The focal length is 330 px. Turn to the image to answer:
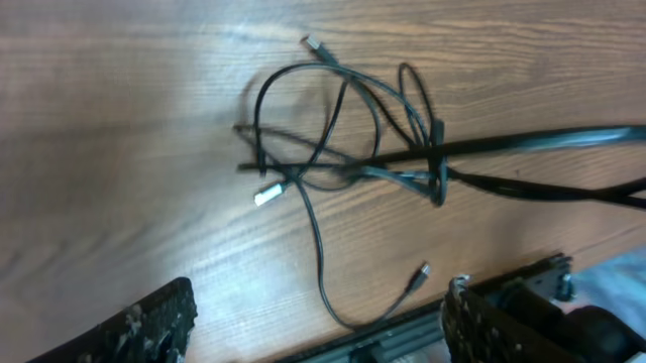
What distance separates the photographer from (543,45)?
0.417 metres

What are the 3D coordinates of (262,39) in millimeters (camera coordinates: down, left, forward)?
(-126, 54, 289)

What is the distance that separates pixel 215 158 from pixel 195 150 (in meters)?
0.019

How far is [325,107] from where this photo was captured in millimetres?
329

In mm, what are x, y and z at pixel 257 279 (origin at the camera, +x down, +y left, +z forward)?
(106, 71, 354)

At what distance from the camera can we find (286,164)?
1.082 ft

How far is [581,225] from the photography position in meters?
0.568

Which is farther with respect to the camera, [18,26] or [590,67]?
[590,67]

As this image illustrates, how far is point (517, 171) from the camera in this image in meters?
0.465

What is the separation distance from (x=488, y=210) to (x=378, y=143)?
216mm

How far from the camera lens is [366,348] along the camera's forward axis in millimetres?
421

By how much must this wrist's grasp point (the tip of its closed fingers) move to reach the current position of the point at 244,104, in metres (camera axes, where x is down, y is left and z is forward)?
(-0.104, 0.071, 0.203)

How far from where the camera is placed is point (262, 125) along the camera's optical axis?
0.310 meters

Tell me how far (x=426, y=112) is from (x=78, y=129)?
336 millimetres

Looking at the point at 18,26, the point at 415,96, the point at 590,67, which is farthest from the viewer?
the point at 590,67

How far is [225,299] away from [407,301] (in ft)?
0.809

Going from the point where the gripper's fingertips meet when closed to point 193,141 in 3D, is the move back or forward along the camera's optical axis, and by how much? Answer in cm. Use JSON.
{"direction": "forward", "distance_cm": 19.5}

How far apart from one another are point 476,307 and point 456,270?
43.7 centimetres

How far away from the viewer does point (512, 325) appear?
0.224ft

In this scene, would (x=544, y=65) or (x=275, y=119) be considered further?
(x=544, y=65)

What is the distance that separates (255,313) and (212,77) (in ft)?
0.826

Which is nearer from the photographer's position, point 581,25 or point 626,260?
point 581,25

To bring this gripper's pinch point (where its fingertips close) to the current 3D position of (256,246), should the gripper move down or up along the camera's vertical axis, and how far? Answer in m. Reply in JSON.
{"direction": "down", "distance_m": 0.034}

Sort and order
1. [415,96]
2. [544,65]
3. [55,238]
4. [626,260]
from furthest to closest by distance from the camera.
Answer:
[626,260] > [544,65] > [415,96] > [55,238]

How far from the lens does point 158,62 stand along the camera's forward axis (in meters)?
0.264

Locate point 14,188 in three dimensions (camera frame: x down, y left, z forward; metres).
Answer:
(0.005, 0.239, 0.251)

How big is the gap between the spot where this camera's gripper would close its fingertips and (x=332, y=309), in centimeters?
33.4
